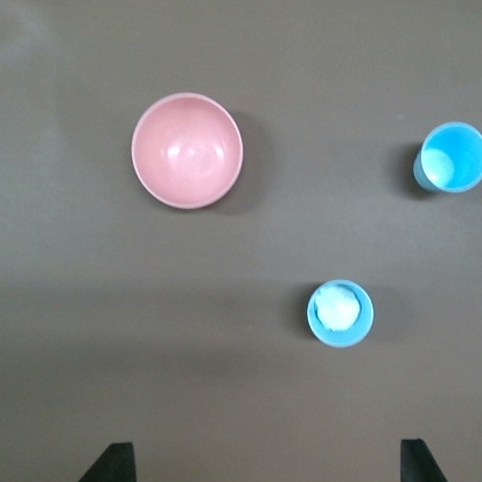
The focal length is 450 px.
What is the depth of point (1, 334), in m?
0.61
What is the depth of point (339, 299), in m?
0.59
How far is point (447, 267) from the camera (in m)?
0.59
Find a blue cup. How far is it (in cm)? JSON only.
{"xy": [451, 163], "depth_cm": 57.4}
